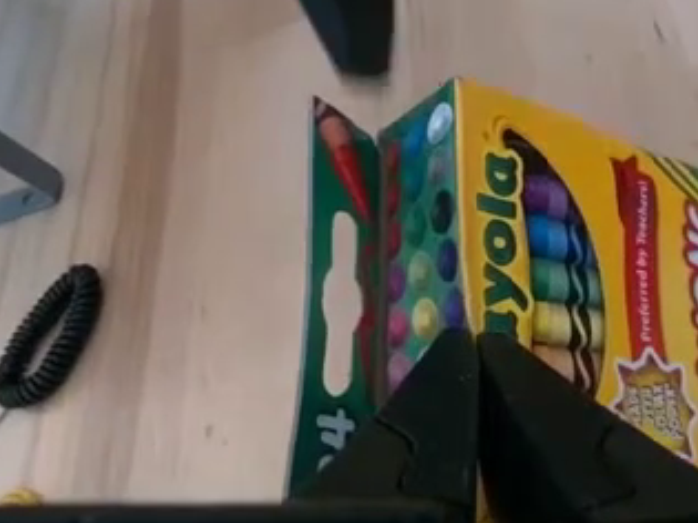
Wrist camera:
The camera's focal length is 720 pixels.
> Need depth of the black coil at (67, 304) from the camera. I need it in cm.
Roughly 29.0cm.
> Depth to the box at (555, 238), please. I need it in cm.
I'd estimate 12.2cm.
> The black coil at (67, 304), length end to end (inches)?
I make the black coil at (67, 304) about 2.4in.
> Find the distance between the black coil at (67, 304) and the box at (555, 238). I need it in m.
It's about 0.236m.
